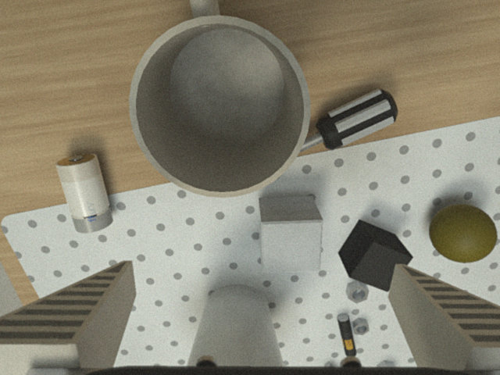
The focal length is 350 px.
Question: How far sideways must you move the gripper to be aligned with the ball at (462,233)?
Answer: right 14.0 cm

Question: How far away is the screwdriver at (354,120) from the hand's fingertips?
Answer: 12.9 cm

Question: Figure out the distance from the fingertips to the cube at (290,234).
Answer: 9.9 cm

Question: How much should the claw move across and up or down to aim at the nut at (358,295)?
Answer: right 8.9 cm, down 11.8 cm

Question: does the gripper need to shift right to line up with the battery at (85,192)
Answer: no

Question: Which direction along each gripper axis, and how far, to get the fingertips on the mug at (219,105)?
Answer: left 2.3 cm, up 4.3 cm, forward 12.8 cm

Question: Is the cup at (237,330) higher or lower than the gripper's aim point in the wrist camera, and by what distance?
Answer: down 9.9 cm

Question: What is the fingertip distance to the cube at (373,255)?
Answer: 14.0 cm

